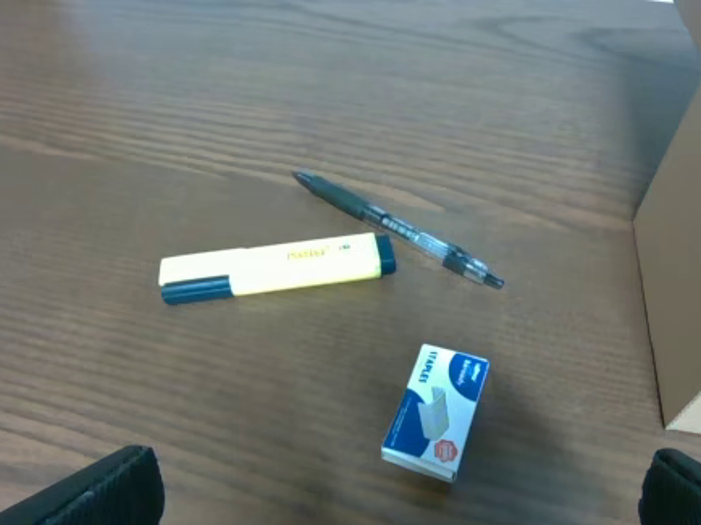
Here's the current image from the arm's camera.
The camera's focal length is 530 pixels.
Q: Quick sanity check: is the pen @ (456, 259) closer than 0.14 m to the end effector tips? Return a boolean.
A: false
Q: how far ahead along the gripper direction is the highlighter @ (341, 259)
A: 17.6 cm
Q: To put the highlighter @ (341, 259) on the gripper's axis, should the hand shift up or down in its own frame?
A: down
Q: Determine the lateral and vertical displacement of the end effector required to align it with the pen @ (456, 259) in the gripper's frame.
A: 3.1 cm right, 3.5 cm down
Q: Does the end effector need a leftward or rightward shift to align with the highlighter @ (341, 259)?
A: left
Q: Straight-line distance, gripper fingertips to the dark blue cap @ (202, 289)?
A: 19.0 cm
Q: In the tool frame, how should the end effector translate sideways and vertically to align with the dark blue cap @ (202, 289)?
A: 9.5 cm left, 4.0 cm down
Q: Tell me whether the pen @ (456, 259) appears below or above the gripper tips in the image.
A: above
